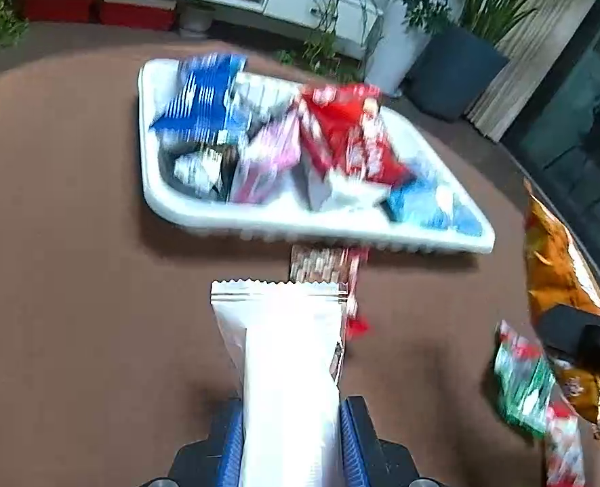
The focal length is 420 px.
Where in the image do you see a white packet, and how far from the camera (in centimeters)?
(291, 453), 10.6 centimeters

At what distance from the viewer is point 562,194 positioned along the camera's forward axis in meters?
2.691

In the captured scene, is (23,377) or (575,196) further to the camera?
(575,196)

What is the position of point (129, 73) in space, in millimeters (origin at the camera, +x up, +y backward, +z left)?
(190, -404, 182)

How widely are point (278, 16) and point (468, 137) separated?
1.508 m

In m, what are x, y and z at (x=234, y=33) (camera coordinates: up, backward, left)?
(1.279, -2.287, 0.383)

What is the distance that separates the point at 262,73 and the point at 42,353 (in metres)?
0.440

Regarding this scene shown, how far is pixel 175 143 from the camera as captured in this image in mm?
284

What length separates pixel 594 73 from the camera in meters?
2.384

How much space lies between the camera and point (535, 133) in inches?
111.51

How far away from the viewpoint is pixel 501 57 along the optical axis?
7.469ft

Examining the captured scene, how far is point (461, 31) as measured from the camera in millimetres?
2257

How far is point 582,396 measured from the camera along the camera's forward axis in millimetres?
162

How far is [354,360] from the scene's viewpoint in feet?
0.845

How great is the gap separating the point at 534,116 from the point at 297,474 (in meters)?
3.438

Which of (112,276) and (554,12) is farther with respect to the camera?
(554,12)

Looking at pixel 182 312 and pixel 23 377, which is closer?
pixel 23 377

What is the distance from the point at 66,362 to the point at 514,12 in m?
2.837
